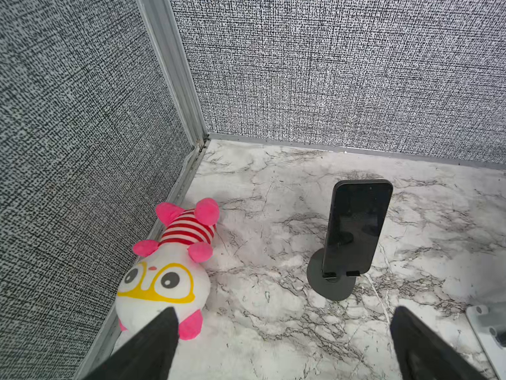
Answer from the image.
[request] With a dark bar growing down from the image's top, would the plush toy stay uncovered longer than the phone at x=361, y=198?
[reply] Yes.
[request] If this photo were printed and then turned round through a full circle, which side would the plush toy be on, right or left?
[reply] Left.
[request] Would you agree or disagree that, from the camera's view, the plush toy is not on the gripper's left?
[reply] Disagree.
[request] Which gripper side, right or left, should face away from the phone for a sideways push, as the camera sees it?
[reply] Left.
